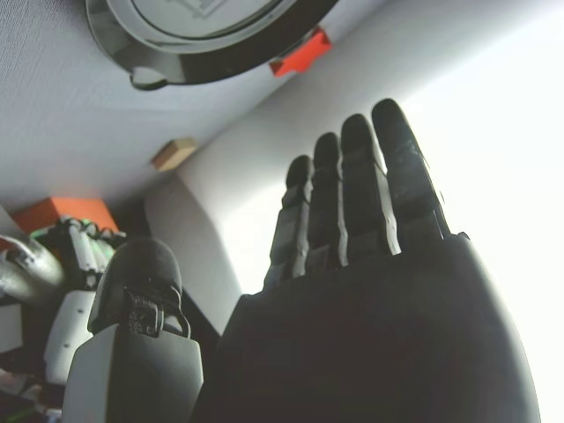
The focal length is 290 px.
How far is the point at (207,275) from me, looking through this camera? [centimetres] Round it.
I'd say 51 cm.

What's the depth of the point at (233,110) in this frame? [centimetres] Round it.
It's roughly 35 cm from the lens.

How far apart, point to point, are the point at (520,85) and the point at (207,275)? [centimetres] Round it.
About 49 cm, straight-line.

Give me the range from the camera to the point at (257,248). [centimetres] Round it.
Close to 46 cm.

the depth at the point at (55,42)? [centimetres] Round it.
It's about 15 cm away.

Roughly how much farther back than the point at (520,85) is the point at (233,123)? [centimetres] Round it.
That's about 12 cm.

